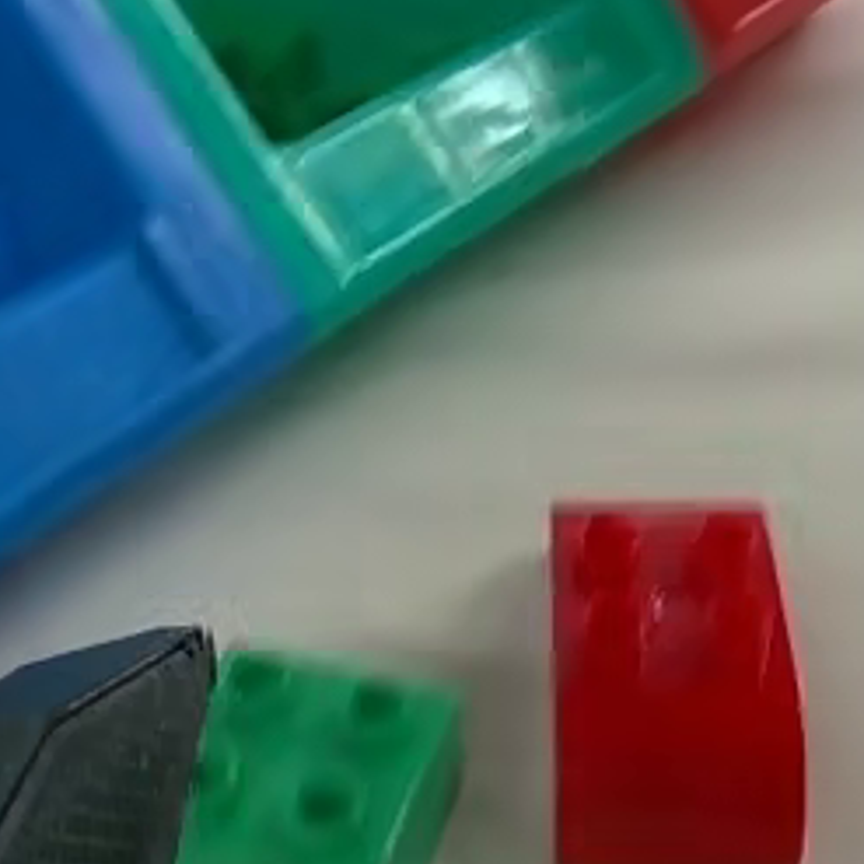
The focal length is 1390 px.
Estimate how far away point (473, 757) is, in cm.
18.6
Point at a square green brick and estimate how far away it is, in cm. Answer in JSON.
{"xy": [323, 767], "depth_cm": 15.8}
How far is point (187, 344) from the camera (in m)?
0.19
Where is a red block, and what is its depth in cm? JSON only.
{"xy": [680, 778], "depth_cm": 16.5}
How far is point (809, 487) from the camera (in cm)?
22.5
